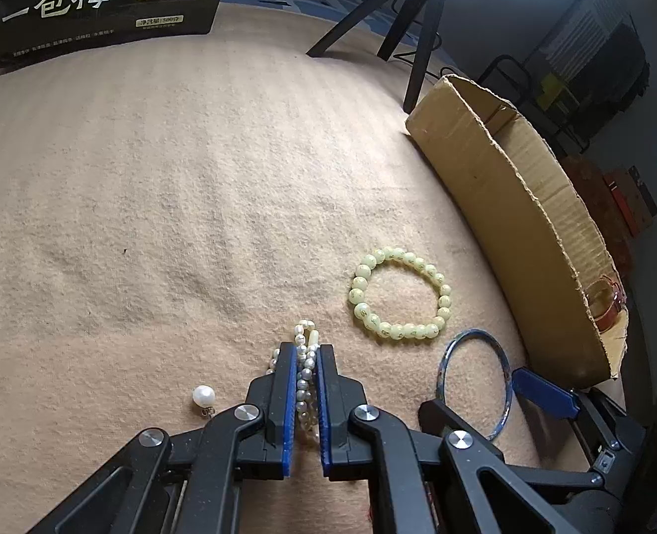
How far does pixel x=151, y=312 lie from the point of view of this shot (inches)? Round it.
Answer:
4 inches.
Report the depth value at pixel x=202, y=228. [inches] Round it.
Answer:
5 inches.
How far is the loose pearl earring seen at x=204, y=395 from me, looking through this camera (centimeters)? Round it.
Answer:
10 centimeters.
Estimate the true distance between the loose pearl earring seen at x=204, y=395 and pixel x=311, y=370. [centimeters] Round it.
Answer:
4 centimeters.
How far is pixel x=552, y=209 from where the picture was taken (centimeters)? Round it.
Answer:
27 centimeters.
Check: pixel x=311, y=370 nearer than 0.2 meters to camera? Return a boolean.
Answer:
True
